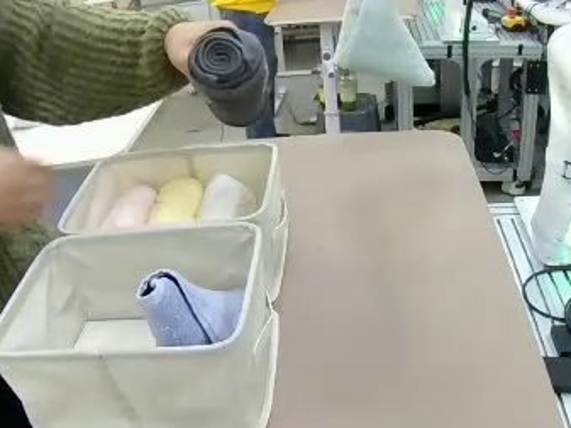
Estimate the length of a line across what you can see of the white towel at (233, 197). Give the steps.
Actual span ≈ 7.7 cm
Opposite edges: (204, 197), (253, 197)
Span in the image = 253 − 204 = 49 px
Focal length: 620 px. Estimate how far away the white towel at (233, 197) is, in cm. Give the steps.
Depth = focal length × actual span ÷ span in the image = 620 × 7.7 ÷ 49 = 97.4 cm
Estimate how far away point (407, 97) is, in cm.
252.0
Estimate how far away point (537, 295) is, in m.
1.03
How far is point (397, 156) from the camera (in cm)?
113.4
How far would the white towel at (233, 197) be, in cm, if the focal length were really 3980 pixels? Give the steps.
Depth = focal length × actual span ÷ span in the image = 3980 × 7.7 ÷ 49 = 625.4 cm
